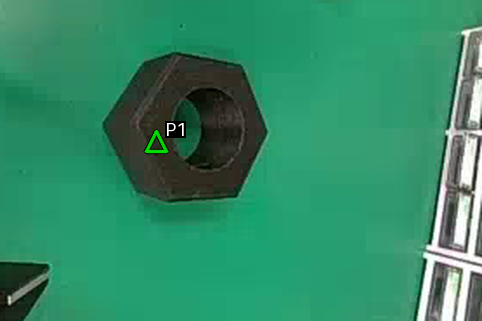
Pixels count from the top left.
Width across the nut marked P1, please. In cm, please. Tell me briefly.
A gripper closing on the nut marked P1 needs an opening of about 10.1 cm.
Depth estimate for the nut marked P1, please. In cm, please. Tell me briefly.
The camera is separated from the nut marked P1 by 20.2 cm.
